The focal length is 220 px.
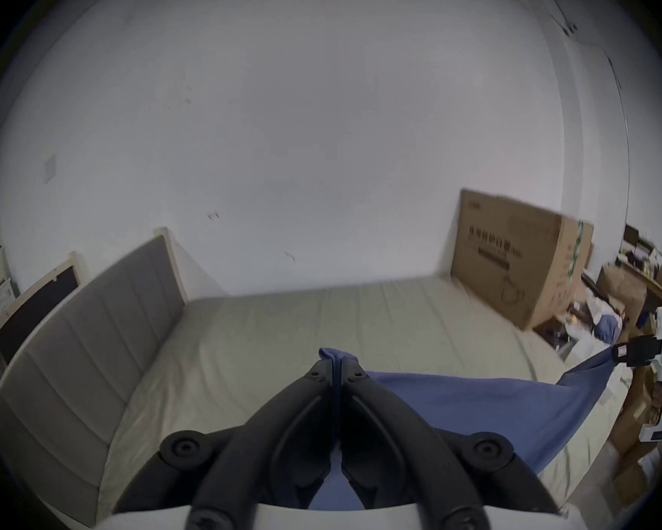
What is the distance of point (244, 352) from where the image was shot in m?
0.658

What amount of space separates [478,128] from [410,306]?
104.1cm

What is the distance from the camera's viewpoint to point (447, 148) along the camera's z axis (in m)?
0.878

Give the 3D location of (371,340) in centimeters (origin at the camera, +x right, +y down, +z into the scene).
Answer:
(14.3, 26.7, 72.5)

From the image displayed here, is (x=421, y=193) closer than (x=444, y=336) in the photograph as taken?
No

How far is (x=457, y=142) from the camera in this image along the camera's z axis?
34.22 inches

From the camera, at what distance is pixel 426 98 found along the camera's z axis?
30.20 inches

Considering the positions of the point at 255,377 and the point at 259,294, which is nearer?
the point at 255,377

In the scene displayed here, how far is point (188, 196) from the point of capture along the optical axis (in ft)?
2.615

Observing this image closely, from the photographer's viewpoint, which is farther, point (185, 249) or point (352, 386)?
point (185, 249)

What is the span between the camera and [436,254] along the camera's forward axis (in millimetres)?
1101

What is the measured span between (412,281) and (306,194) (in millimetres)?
725

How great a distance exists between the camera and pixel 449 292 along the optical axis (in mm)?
1016

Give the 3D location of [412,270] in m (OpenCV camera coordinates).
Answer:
(0.440, 0.031, 1.111)

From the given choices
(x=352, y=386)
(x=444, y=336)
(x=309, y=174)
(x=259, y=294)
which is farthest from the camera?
(x=259, y=294)

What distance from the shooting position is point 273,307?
92.2 cm

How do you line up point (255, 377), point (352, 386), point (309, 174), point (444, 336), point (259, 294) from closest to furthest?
point (352, 386) < point (255, 377) < point (444, 336) < point (309, 174) < point (259, 294)

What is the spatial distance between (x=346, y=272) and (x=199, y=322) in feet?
2.364

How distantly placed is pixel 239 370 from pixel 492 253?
1.138 m

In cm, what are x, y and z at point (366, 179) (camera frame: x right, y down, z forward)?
(15.6, -38.0, 90.0)

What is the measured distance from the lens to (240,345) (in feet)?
2.260

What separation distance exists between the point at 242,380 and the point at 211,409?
135mm

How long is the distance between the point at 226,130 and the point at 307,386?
987 millimetres
